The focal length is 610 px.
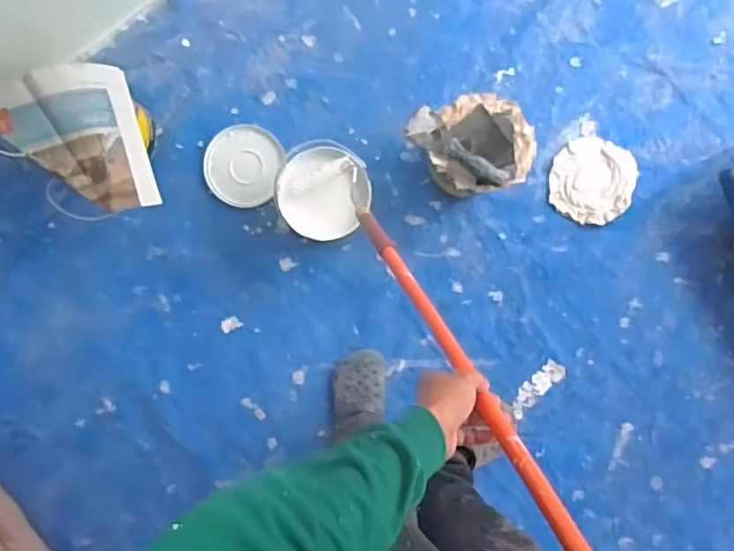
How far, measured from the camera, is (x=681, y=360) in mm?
1332

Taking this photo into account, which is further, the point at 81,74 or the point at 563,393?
the point at 563,393

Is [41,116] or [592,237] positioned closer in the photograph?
[41,116]

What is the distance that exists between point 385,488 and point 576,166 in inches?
39.44

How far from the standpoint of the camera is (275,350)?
1.305m

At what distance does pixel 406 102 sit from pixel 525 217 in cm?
35.5

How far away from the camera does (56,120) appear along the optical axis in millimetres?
1070

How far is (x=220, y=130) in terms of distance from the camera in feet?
4.285

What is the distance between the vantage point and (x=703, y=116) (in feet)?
4.329

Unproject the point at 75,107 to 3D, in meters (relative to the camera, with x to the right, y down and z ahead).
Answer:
(-0.514, -0.296, 1.076)

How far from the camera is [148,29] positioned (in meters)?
1.300

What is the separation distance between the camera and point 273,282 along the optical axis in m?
1.292

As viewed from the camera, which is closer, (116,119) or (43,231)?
(116,119)

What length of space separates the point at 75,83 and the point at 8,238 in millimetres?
443

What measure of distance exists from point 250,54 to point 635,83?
83.0cm

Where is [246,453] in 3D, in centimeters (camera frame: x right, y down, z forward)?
(-26.1, 38.6, 132.4)

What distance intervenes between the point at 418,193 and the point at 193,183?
0.484 meters

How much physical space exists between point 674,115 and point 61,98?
122.4 cm

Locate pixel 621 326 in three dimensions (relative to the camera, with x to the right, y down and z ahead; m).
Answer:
(0.551, 0.110, 1.321)

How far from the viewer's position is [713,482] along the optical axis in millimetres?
1308

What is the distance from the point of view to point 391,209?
4.335 ft
